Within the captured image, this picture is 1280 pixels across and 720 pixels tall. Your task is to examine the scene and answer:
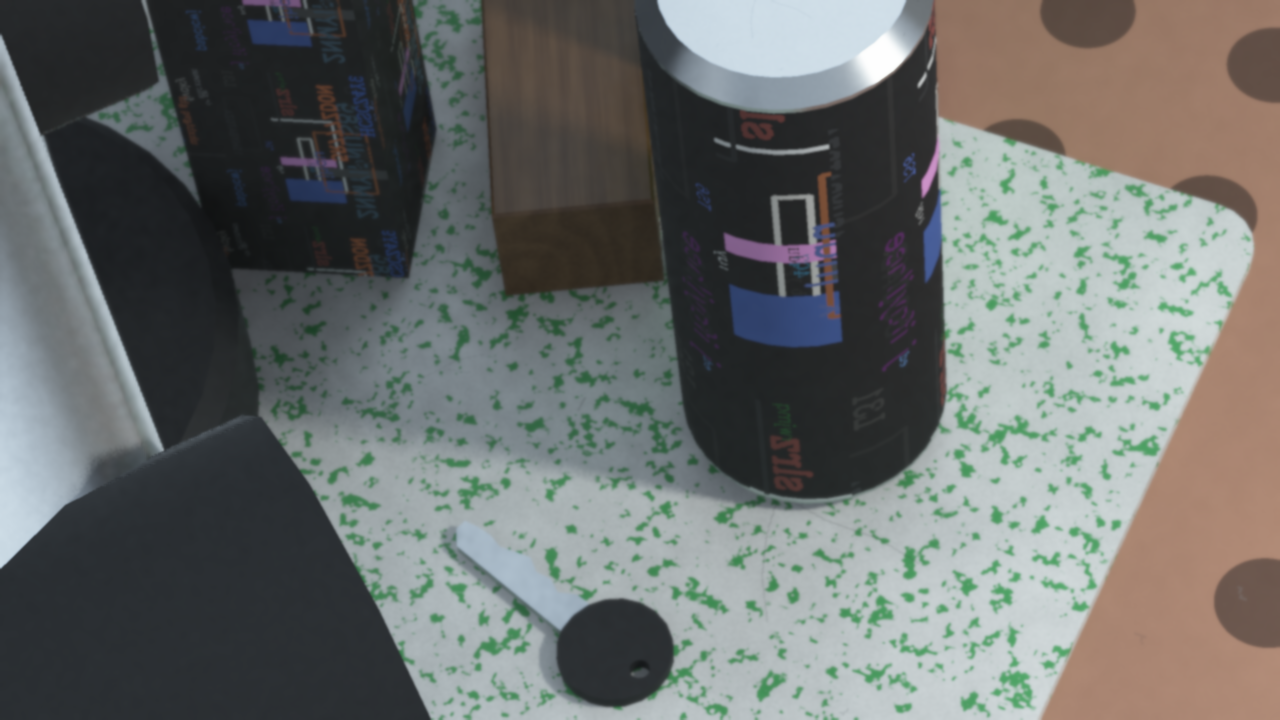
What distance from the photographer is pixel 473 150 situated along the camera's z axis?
89.7 cm

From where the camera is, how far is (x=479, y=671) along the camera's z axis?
32.44 inches

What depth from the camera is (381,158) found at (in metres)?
0.845

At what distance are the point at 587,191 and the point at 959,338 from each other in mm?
81

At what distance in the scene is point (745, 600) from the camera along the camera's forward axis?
0.828 metres

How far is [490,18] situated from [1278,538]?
196 millimetres

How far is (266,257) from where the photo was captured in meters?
0.878

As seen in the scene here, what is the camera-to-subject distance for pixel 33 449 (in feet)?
1.934

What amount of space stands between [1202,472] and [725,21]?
0.162 meters

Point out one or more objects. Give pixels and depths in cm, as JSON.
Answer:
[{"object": "can", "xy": [801, 234], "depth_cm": 76.2}]

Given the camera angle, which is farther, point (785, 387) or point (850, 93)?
point (785, 387)

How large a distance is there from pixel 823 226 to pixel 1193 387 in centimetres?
12.3

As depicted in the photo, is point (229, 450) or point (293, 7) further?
point (293, 7)

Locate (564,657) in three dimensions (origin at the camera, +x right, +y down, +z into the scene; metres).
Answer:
(-0.015, 0.058, 0.821)

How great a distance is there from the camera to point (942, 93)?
0.900 m

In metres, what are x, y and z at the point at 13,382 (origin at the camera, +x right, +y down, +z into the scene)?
(-0.088, 0.003, 0.594)

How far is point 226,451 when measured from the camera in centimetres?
58.7

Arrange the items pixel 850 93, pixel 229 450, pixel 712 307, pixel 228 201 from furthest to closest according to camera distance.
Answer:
pixel 228 201, pixel 712 307, pixel 850 93, pixel 229 450
